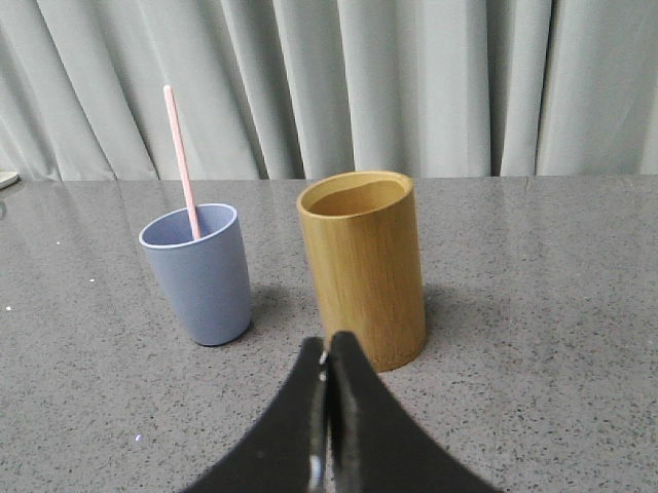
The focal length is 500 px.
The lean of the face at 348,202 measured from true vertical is 4 deg.
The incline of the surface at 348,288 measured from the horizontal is 89 deg.
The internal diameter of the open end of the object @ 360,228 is 7.6 cm.
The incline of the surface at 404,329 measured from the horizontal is 88 deg.
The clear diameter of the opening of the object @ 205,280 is 7.4 cm.
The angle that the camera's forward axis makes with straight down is 62 deg.
